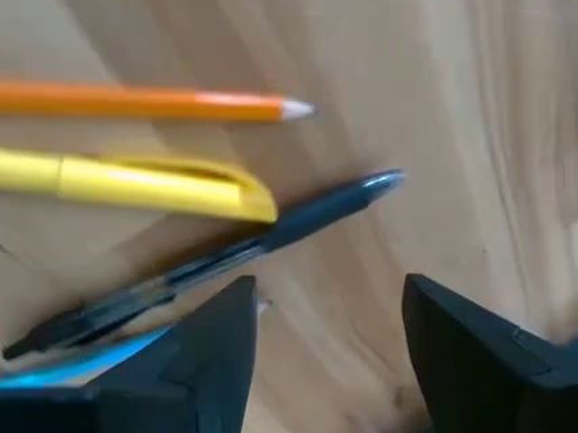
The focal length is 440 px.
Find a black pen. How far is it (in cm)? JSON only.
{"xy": [214, 264], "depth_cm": 14.8}
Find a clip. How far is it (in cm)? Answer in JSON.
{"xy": [65, 175], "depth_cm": 11.6}
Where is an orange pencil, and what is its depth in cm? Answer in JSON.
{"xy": [80, 100], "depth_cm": 11.3}
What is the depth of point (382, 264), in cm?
17.9
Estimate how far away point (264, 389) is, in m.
0.191
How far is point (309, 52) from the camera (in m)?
0.130
